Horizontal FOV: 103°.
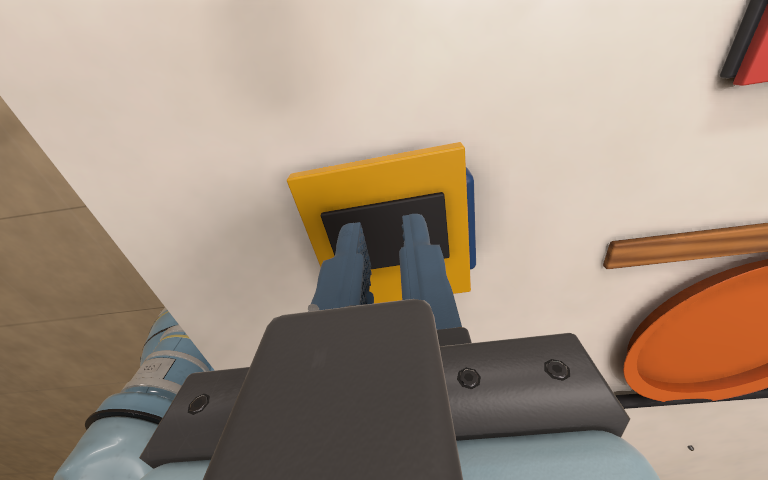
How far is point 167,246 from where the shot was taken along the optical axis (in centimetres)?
37.7

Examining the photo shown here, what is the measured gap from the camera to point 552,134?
30.2 centimetres

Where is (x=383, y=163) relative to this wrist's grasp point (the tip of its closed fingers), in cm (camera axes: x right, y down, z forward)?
(-0.1, -6.3, 9.0)

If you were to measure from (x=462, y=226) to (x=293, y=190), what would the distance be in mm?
155

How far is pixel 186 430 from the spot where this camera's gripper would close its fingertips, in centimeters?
11.0

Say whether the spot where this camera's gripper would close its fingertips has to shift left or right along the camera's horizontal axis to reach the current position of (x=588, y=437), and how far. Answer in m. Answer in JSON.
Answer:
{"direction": "right", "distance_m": 0.034}

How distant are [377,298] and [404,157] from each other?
6.25 inches

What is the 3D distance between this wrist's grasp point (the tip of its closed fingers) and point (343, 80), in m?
0.190

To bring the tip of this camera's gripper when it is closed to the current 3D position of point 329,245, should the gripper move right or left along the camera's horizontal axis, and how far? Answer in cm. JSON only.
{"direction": "left", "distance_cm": 5.4}

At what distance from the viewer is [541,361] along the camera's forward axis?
6.4cm

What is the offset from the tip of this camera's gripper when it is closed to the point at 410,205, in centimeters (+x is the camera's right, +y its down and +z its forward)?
(2.2, -3.1, 10.5)

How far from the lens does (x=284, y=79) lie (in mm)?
275

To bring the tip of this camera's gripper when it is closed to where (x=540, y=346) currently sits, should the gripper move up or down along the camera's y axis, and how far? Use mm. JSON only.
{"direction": "down", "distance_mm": 23}

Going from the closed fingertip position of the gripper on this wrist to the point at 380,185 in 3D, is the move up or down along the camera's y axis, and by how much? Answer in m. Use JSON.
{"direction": "up", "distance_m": 0.047}

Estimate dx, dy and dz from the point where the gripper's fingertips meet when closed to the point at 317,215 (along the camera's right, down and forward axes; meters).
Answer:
(-0.061, -0.023, 0.117)

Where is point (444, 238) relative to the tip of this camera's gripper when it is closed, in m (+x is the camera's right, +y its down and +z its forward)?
(0.055, -0.002, 0.124)

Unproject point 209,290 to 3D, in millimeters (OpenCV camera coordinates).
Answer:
(-240, 69, 419)

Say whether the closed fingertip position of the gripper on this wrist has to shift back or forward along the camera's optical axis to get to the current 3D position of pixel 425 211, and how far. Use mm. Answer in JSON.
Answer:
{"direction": "forward", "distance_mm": 108}

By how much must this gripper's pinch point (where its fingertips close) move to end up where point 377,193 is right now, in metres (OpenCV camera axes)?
(-0.007, -0.041, 0.105)

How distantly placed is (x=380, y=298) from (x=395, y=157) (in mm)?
156
